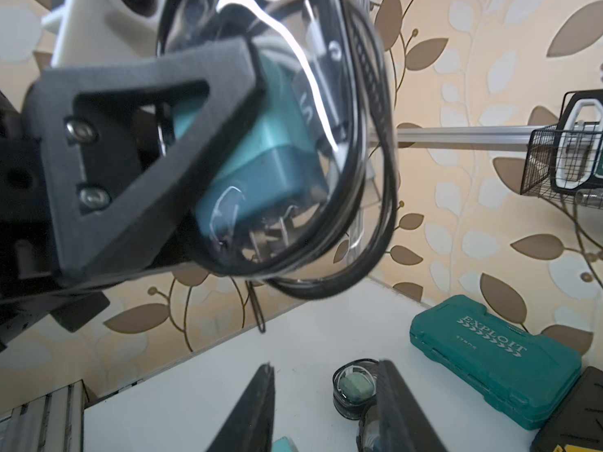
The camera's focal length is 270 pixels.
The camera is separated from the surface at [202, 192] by 0.089m.
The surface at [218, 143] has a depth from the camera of 0.080m.
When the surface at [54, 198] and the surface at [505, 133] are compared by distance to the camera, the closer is the surface at [54, 198].
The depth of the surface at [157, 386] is 0.533m.
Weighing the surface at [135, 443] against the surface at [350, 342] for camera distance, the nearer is the surface at [135, 443].
